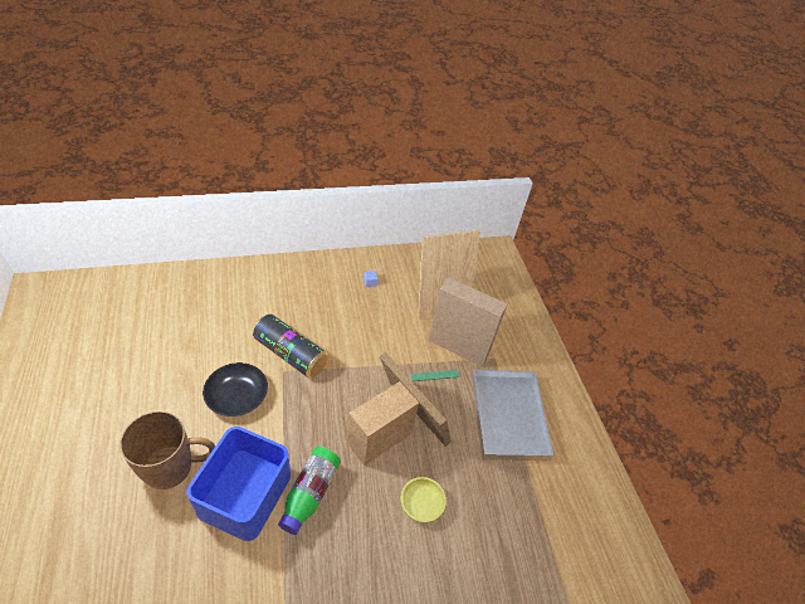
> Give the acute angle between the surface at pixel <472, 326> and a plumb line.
0°
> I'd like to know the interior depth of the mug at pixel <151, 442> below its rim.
9.2 centimetres
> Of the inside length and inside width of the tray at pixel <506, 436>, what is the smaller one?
10.6 centimetres
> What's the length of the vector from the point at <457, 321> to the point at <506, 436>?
20.7 centimetres
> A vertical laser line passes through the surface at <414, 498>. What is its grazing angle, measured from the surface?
90°
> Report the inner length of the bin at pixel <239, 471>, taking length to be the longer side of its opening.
10.9 centimetres
